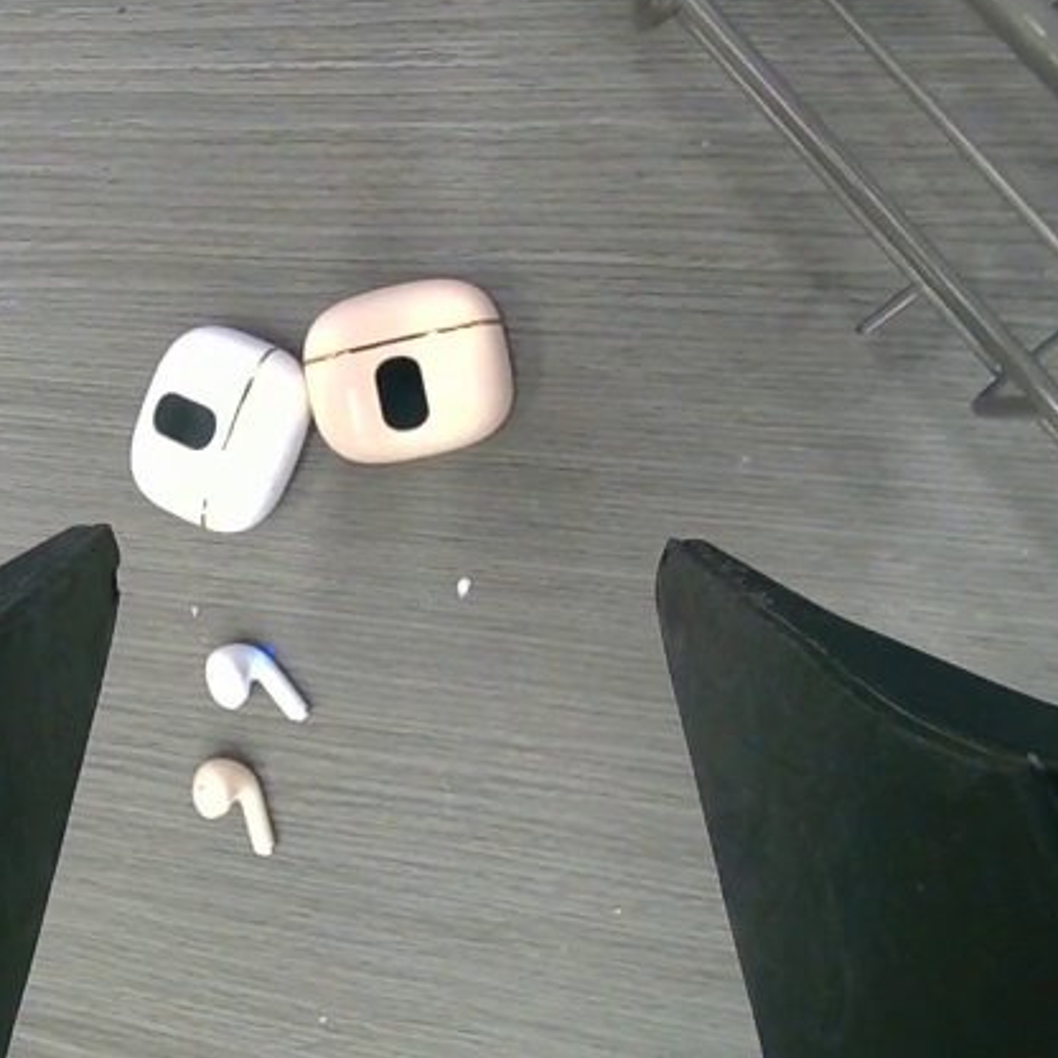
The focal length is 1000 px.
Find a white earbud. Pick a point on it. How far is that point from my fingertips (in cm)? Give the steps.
Where the fingertips would meet: at (382, 569), depth ≈ 14.9 cm
White earbud: at (240, 665), depth ≈ 27.8 cm
Forward = object depth - fingertip depth = 27.8 - 14.9 = 12.9 cm
Right of the fingertips ≈ -4.2 cm
Down from the fingertips ≈ 4.2 cm
Straight-line distance = √(forward² + right² + down²) = √(12.9² + (-4.2)² + 4.2²) = 14.2 cm
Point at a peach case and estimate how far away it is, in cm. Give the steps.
Location: (410, 380)
Edge pixels: (308, 391), (507, 351)
Size in pixels = √((507 - 308)² + (391 - 351)²) = 203 px
True size ≈ 5.3 cm
Depth = focal length · true size / size in pixels = 1000 · 5.3 / 203 = 26.1 cm
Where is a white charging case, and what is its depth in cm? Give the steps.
Location: (225, 418)
Edge pixels: (189, 520), (253, 338)
Size in pixels = √((253 - 189)² + (520 - 338)²) = 193 px
True size ≈ 5.2 cm
Depth = focal length · true size / size in pixels = 1000 · 5.2 / 193 = 26.9 cm
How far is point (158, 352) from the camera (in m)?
0.292
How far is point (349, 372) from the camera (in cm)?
25.5
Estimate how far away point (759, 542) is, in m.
0.256
